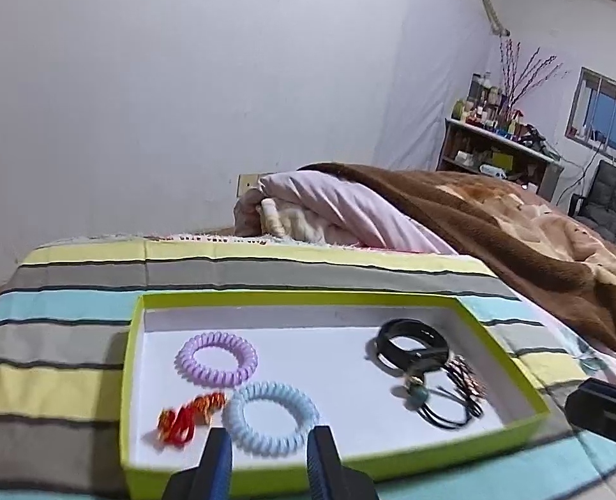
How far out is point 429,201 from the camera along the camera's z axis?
0.76 meters

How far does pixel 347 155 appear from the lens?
6.158 ft

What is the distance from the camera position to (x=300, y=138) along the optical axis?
163.3cm

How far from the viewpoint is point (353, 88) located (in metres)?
1.71

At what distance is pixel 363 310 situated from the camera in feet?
1.09

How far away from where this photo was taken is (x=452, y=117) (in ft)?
7.84

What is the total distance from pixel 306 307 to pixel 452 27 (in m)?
2.41

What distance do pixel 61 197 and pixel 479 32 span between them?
8.669 ft

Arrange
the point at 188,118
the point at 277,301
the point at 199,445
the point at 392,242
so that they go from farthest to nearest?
the point at 188,118 → the point at 392,242 → the point at 277,301 → the point at 199,445

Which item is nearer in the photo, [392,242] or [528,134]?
[392,242]

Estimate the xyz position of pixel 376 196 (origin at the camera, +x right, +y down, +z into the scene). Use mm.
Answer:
(126, -102, 716)

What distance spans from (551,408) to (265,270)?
0.31 meters

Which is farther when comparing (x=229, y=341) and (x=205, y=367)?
(x=229, y=341)

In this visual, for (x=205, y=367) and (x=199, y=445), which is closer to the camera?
(x=199, y=445)

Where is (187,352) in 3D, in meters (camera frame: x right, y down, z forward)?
(-0.082, 0.069, 0.254)

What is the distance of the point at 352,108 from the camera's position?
5.787 feet

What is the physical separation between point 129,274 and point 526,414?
0.37 metres

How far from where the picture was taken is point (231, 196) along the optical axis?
4.954 ft

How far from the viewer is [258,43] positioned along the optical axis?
1.30m

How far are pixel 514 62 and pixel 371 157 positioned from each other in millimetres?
1496

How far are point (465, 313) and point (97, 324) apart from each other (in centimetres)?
31.8

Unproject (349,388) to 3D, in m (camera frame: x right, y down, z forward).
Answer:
(0.030, 0.096, 0.262)

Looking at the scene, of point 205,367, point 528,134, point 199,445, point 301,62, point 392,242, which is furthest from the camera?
point 528,134
